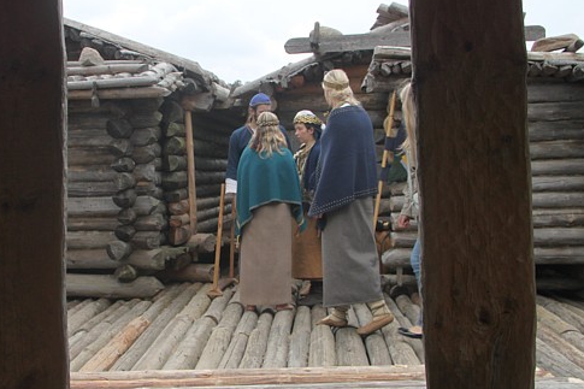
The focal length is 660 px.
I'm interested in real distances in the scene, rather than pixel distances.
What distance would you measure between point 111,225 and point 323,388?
5.80 metres

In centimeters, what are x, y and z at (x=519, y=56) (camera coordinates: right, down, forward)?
(62, -38, 189)

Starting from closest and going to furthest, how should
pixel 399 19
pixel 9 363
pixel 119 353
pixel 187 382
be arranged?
pixel 9 363 → pixel 187 382 → pixel 119 353 → pixel 399 19

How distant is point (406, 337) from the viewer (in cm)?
600

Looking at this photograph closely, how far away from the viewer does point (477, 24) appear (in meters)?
1.87

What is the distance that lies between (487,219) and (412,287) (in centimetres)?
661

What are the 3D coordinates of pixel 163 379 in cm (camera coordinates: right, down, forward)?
(-82, 118, 414)

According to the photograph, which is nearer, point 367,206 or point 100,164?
point 367,206

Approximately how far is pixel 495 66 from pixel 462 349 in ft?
2.63

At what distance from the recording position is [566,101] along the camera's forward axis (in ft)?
28.3

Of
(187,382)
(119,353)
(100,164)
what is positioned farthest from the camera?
(100,164)

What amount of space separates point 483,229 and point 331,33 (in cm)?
898

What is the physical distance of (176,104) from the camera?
9646 millimetres

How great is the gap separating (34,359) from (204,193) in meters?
9.60

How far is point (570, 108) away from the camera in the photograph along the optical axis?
862cm

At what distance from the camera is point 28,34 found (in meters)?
1.83

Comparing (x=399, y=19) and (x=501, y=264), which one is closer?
(x=501, y=264)

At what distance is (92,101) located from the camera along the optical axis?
799cm

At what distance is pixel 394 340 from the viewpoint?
5.90 meters

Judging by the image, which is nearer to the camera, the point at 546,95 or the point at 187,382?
the point at 187,382

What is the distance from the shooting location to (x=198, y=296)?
833 centimetres

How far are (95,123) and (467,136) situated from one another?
7485 mm

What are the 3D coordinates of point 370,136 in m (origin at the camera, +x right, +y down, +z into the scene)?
(0.69, -0.52, 6.05)
